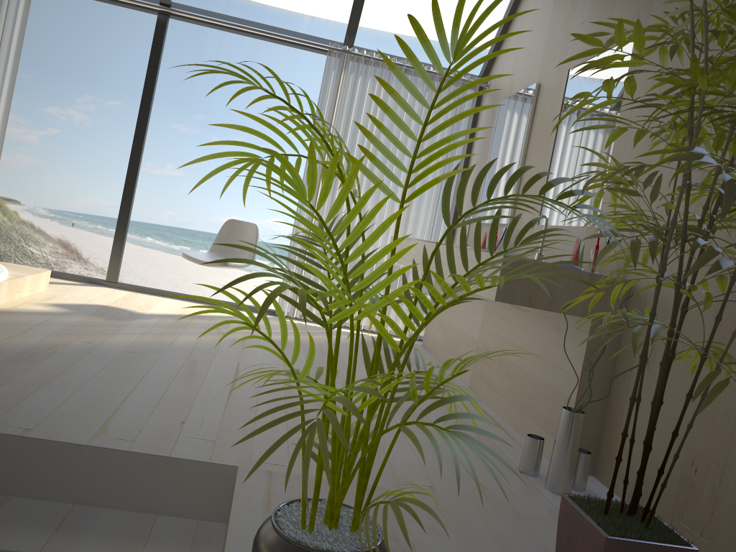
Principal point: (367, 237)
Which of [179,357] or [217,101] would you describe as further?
[217,101]

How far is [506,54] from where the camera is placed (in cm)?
462

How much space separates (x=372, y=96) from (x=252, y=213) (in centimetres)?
1419

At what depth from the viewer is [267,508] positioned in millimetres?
1658

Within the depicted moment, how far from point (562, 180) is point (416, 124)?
12.0ft

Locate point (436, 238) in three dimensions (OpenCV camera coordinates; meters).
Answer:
(0.53, 0.01, 4.89)

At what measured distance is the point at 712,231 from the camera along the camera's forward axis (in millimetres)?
1329

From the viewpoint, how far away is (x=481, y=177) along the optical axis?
4.09 ft

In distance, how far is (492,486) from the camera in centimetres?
214

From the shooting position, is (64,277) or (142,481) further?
(64,277)

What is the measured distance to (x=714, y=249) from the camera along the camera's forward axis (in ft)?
3.67

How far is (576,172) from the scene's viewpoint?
3.14 metres

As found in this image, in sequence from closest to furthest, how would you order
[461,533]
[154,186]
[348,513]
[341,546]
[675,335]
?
[341,546], [348,513], [675,335], [461,533], [154,186]

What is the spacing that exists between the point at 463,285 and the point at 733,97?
0.66 meters

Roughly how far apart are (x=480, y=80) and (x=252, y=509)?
47.9 inches

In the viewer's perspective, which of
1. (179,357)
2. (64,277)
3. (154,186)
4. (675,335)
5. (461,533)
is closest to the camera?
(675,335)

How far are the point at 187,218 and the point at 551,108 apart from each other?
12.2 meters

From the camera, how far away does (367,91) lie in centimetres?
483

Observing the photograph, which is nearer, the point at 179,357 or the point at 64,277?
the point at 179,357

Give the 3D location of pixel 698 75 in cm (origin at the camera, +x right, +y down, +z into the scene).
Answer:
(59, -29, 114)

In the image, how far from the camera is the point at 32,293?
387 cm

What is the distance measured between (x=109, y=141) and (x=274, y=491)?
13633mm

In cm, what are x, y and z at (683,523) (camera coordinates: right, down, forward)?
(96, 87, 195)
